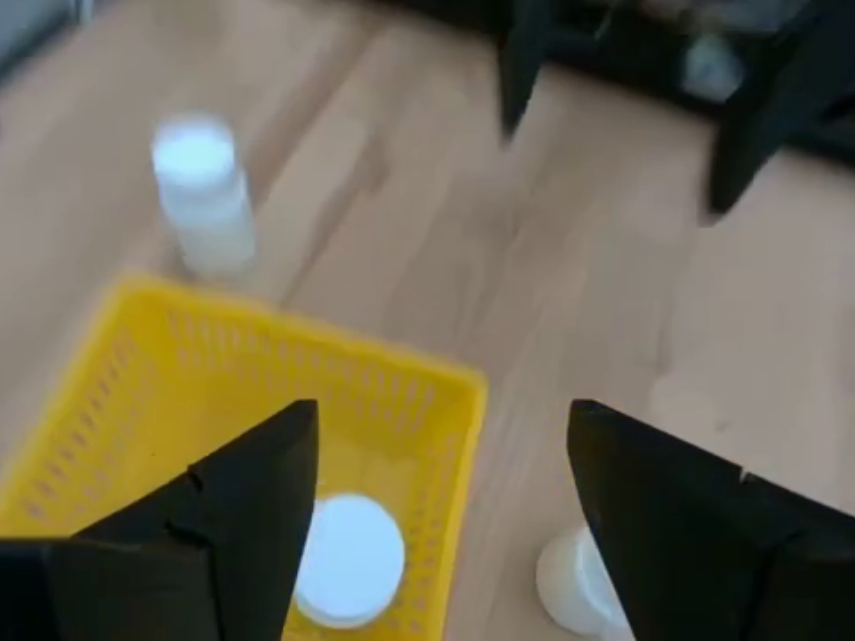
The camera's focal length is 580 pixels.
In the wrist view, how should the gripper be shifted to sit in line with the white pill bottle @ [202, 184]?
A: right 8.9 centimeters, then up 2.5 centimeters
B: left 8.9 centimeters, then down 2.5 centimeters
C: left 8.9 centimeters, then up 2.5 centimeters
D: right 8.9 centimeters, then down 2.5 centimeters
C

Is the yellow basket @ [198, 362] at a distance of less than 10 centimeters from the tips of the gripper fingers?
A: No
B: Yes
A

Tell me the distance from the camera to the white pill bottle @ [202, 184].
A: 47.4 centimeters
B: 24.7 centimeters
B

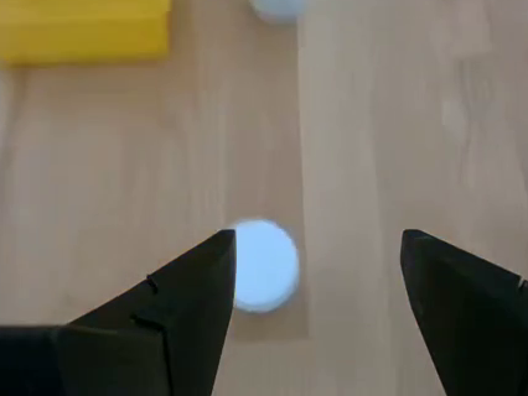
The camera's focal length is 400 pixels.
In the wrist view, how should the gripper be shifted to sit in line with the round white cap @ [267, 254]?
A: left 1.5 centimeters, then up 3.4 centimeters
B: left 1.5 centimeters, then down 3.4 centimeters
B

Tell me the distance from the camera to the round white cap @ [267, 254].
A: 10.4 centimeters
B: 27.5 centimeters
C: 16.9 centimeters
C

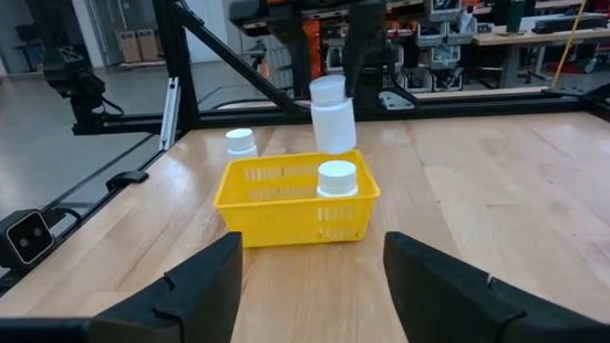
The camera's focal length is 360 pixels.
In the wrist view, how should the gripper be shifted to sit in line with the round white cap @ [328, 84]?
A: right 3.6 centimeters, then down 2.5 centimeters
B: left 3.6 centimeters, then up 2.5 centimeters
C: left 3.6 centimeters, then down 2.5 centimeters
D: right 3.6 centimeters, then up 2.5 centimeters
D

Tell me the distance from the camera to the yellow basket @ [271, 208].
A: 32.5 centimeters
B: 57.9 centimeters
A

